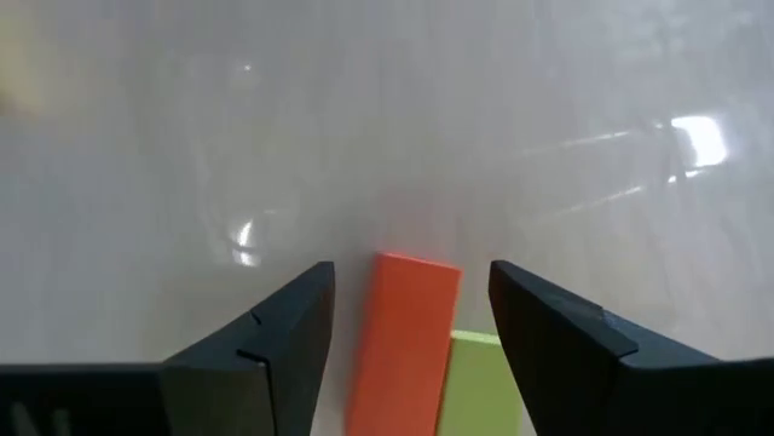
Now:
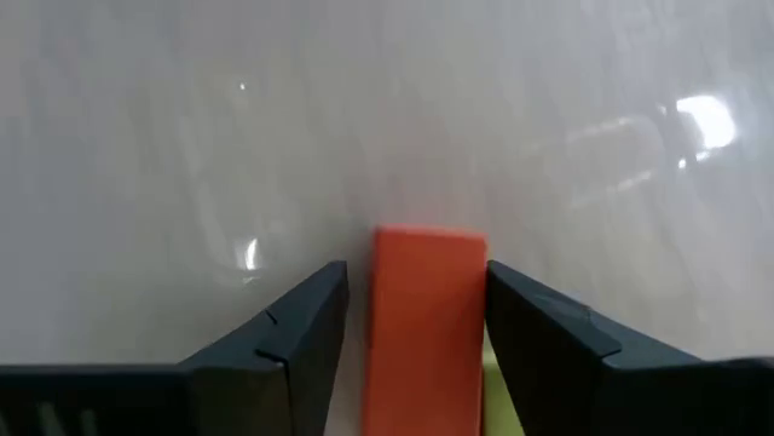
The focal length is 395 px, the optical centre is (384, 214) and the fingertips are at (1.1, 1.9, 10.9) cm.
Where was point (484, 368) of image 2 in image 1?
[449, 372]
